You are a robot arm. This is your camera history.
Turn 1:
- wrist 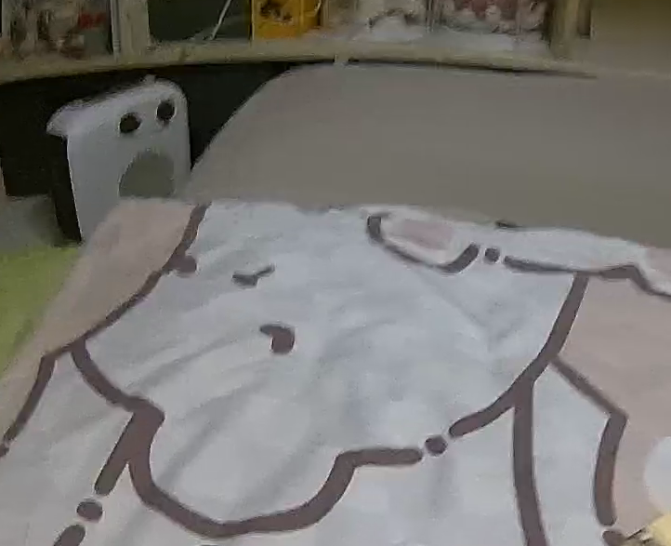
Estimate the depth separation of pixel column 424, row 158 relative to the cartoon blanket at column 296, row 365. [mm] 297
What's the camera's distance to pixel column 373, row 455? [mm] 362
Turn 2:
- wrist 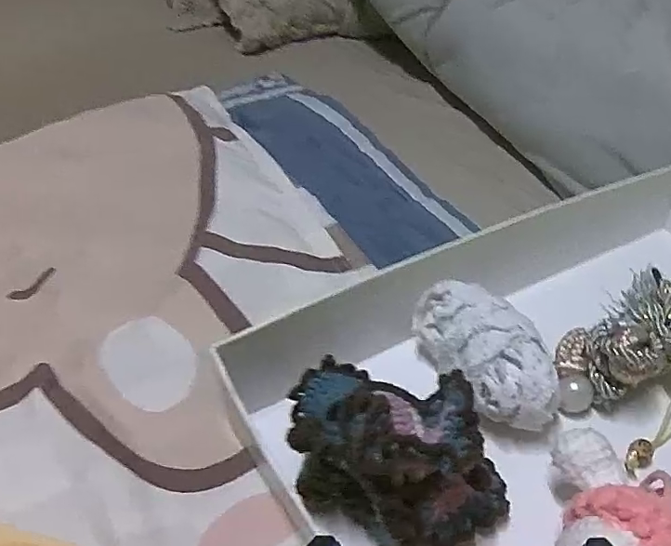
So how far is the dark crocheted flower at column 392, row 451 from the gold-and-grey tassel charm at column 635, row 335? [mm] 137
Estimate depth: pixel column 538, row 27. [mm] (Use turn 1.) 1035
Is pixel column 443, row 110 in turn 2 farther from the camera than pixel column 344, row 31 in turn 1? No
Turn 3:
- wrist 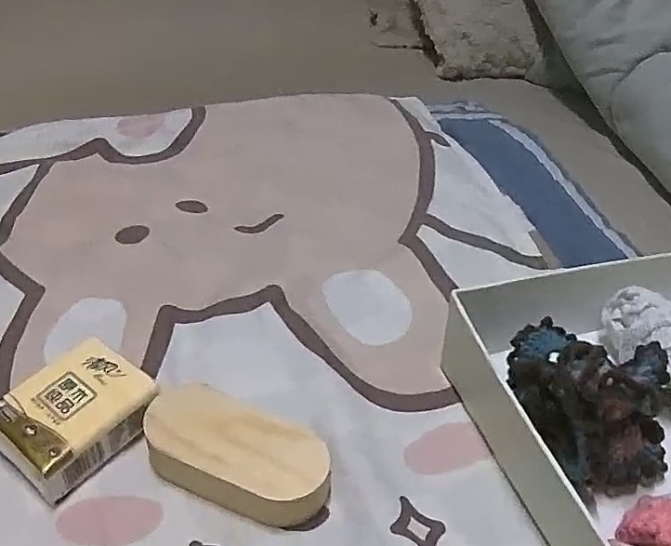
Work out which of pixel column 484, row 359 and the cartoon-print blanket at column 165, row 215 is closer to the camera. pixel column 484, row 359
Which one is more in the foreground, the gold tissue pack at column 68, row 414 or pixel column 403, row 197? gold tissue pack at column 68, row 414
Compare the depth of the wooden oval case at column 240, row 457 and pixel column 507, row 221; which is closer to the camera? wooden oval case at column 240, row 457
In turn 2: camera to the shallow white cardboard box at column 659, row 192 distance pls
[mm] 400
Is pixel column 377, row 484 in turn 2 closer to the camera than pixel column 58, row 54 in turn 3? Yes
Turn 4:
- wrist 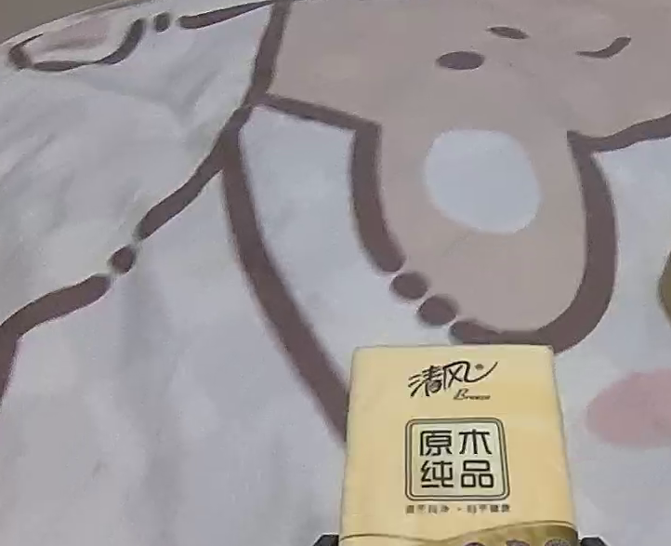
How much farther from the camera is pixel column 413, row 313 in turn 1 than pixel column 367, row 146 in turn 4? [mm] 193
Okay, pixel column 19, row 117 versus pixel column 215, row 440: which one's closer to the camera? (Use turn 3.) pixel column 215, row 440
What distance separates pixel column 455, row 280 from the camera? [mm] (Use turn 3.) 422
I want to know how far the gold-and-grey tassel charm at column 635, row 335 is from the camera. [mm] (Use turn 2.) 292
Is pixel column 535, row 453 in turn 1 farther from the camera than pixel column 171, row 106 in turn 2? No
